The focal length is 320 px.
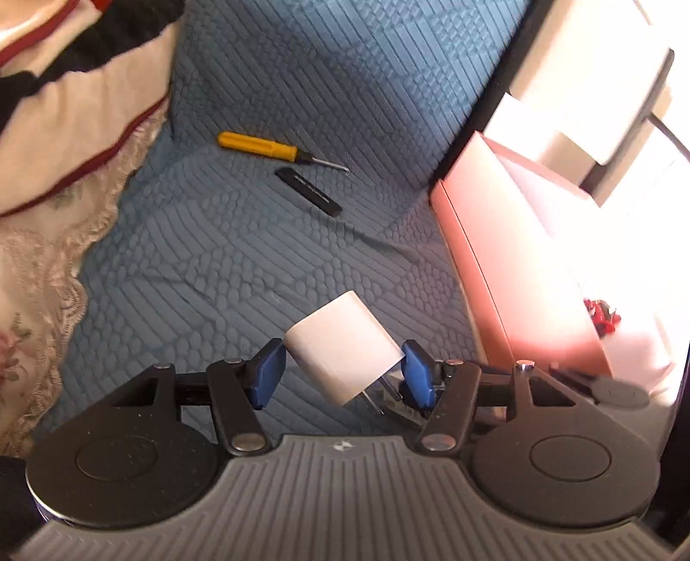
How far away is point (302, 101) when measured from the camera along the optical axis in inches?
13.55

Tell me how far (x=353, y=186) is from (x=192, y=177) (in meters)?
0.194

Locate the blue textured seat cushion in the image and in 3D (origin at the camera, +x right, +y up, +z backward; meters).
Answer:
(242,268), at (-0.090, 0.005, -0.269)

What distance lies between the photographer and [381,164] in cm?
41.0

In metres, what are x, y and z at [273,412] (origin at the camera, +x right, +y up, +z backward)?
(-0.053, -0.100, -0.213)

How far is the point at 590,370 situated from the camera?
0.194 metres

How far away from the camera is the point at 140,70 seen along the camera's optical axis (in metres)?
0.212

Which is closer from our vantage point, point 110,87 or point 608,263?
point 110,87

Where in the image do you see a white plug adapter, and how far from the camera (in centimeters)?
[341,345], 12.7 centimeters

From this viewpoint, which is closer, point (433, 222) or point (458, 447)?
point (458, 447)

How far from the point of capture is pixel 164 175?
0.953 ft

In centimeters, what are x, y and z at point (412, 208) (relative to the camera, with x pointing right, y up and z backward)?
(8.4, 8.2, -39.8)

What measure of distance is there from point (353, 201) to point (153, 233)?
22.5 centimetres

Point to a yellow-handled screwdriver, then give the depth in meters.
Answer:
(259,146), 0.355 meters

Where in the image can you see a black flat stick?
(308, 192)

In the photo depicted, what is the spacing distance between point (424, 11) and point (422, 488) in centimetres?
39.8

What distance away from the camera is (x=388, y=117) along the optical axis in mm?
366

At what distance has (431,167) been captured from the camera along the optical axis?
0.419 metres

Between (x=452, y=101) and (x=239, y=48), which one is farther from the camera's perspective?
(x=452, y=101)

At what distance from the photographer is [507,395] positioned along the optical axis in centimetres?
8.7

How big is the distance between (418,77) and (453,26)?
0.263 feet
